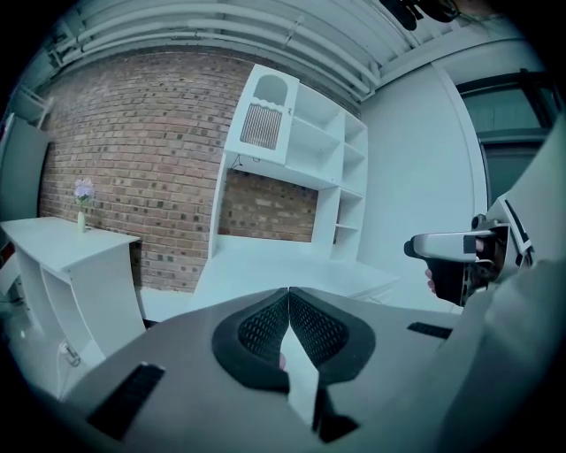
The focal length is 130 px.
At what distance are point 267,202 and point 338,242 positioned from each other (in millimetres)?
695

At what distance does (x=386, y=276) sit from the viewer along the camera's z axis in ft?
2.137

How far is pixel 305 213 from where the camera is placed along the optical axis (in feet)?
3.603

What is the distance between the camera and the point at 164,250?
2.309 feet

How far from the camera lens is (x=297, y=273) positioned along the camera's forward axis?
0.587 meters

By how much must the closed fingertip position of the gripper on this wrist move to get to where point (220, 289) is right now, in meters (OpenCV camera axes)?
(-0.200, 0.143, 0.242)

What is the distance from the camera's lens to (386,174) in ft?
3.426

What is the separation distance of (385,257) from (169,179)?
1762 mm

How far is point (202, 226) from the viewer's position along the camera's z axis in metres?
0.800

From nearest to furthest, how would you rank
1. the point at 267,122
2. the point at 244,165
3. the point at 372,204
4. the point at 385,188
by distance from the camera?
the point at 267,122 < the point at 244,165 < the point at 385,188 < the point at 372,204

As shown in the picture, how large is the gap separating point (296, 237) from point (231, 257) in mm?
579

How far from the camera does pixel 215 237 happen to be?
2.261 feet

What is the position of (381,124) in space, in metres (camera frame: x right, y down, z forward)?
(1.045, -1.081, 1.059)

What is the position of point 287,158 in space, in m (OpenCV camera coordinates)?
(0.019, -0.471, 0.911)

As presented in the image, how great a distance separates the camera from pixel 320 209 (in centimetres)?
99.1

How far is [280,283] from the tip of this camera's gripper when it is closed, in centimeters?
39.8

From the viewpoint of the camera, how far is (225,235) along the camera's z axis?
797 millimetres

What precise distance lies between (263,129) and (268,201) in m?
0.486

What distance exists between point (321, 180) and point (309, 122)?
23.63 inches

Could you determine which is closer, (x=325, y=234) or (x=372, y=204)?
(x=325, y=234)

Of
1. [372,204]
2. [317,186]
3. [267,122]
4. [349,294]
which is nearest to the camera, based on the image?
[349,294]

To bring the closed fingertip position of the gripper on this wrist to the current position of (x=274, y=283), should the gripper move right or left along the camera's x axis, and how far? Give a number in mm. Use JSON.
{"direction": "left", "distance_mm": 46}

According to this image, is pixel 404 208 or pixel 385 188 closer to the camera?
pixel 404 208

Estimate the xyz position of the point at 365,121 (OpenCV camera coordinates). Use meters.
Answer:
(0.980, -1.248, 1.247)

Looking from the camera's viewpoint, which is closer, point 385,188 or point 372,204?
point 385,188

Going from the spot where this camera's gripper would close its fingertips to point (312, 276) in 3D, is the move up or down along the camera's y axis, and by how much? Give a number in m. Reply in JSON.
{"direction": "down", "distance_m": 0.187}

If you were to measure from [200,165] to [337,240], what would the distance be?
1.212 metres
